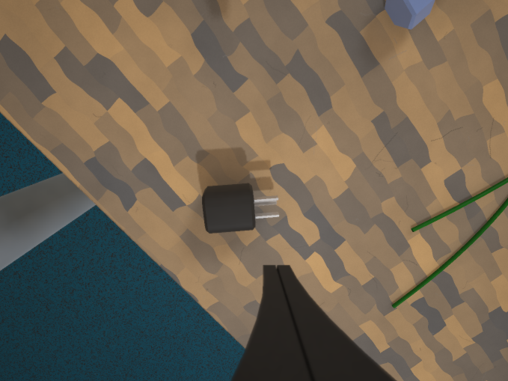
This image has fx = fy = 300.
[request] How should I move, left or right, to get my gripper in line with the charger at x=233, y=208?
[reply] Left.
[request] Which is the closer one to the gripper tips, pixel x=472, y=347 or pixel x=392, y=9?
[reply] Pixel x=392, y=9.
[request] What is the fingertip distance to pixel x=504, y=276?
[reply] Approx. 0.272 m.
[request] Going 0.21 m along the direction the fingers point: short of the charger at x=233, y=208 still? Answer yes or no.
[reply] No.
